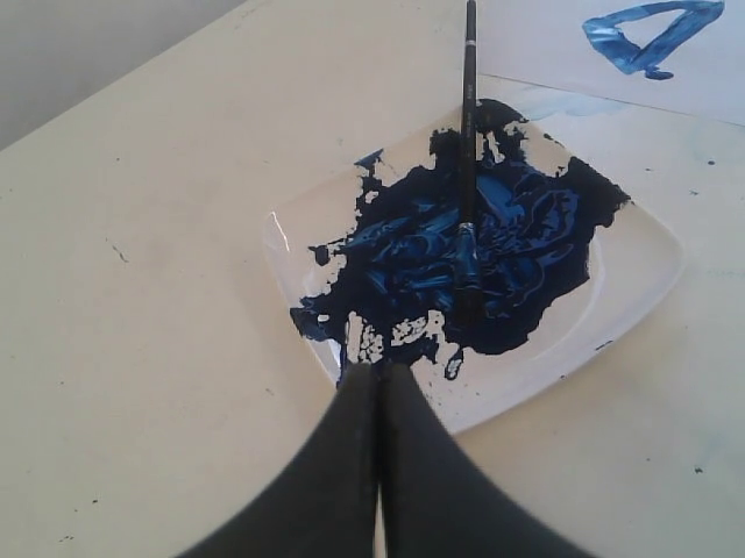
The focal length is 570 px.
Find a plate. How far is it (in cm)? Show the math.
Position in the image: (577, 262)
Opposite edges: (316, 352), (611, 182)
Span in the image = sqrt((611 - 316)**2 + (352 - 182)**2) = 340 px
Physical span ~ 23.8 cm
Depth = focal length * physical span / span in the image = 570 * 23.8 / 340 = 39.9 cm
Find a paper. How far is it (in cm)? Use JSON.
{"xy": [660, 55], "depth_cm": 50.6}
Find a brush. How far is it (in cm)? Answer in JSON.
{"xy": [467, 276], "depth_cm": 39.8}
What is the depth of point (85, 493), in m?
0.360
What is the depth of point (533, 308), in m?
0.376
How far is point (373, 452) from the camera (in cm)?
8.7
